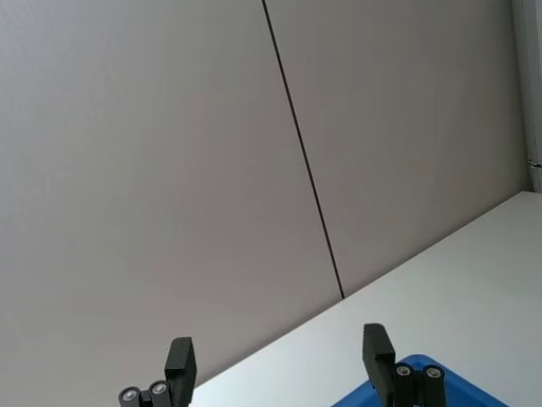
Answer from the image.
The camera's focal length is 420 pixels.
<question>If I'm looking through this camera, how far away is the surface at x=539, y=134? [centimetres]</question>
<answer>roughly 69.7 centimetres</answer>
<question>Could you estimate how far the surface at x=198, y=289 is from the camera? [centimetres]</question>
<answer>roughly 50.3 centimetres</answer>
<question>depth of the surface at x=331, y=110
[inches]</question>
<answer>roughly 22.0 inches</answer>
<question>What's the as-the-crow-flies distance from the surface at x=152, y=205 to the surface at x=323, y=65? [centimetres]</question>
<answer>roughly 28.2 centimetres</answer>
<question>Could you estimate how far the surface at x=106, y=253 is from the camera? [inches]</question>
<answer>roughly 17.5 inches</answer>
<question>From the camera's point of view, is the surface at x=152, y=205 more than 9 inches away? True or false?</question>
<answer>true</answer>
